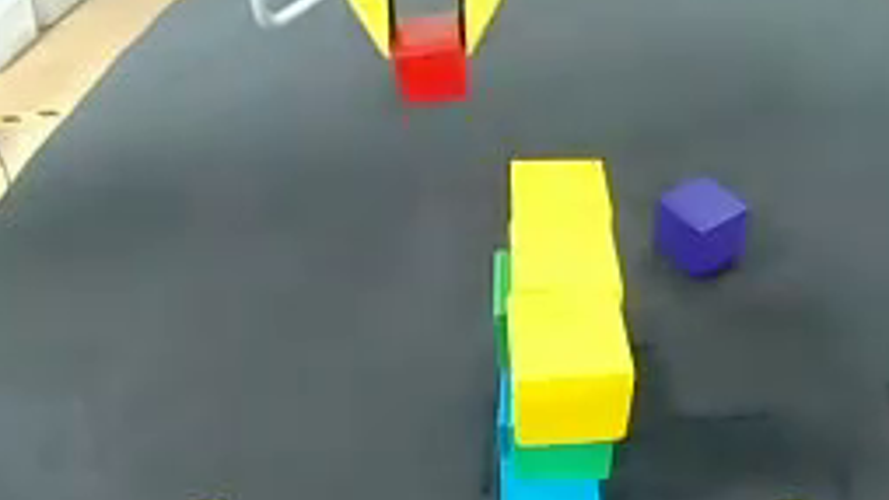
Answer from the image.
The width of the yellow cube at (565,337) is 1.2 in.
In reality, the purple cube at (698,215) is 1.6 in wide.
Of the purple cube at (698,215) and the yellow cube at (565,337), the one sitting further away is the purple cube.
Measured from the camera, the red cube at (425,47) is 12.4 in away.
